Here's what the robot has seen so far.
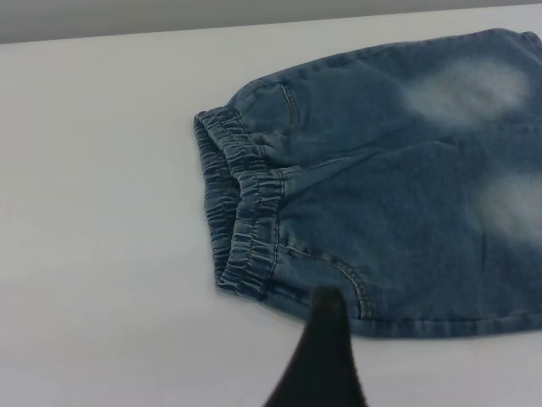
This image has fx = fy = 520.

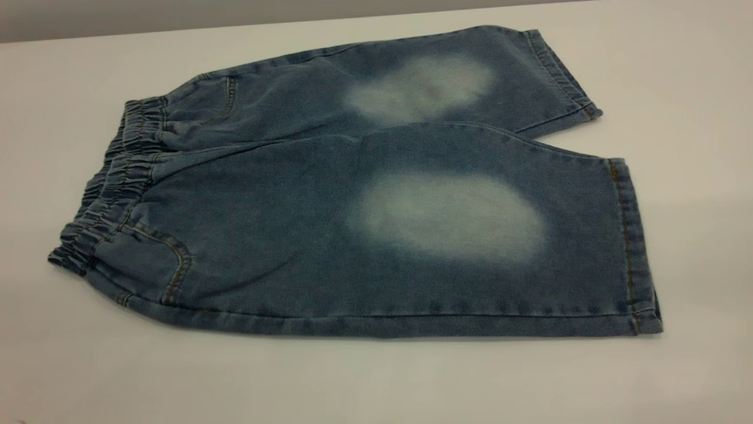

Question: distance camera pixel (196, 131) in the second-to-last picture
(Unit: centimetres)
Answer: 57.5 cm.

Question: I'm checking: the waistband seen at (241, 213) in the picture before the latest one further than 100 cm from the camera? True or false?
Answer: False.

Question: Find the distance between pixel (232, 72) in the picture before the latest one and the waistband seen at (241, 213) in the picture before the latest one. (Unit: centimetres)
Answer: 23.1 cm.

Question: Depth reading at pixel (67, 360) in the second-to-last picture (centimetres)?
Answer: 42.3 cm.

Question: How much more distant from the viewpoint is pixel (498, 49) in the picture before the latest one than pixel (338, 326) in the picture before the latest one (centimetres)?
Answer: 57.0 cm.

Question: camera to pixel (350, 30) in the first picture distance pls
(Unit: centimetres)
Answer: 70.5 cm.

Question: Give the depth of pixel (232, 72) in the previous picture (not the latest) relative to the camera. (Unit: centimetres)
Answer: 64.3 cm.

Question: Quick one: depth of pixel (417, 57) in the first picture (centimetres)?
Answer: 65.7 cm.

